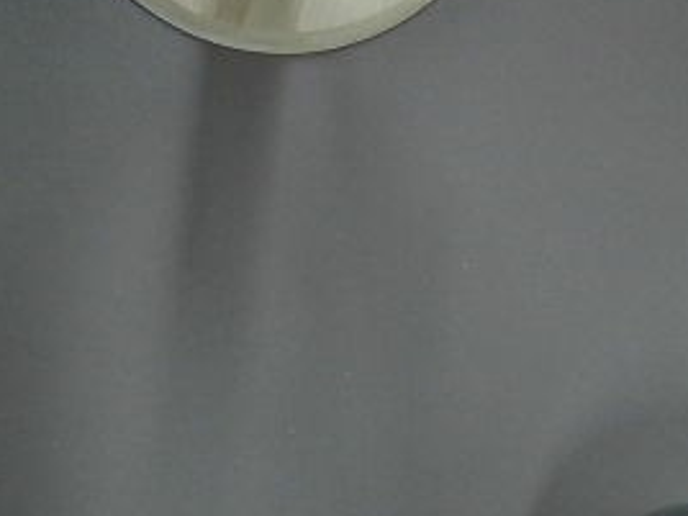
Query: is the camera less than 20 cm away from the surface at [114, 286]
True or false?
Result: false
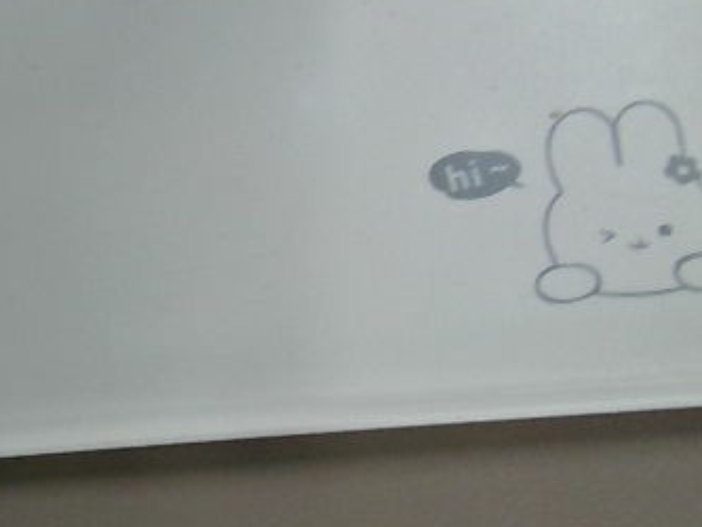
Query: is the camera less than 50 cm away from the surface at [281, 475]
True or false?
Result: true
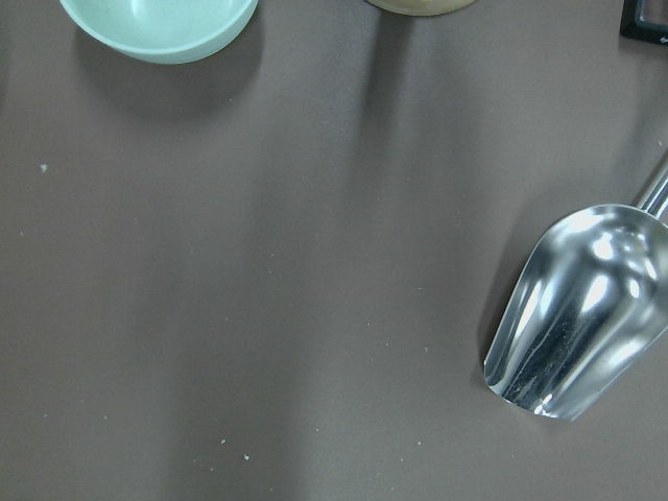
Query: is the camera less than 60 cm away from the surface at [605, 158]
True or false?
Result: true
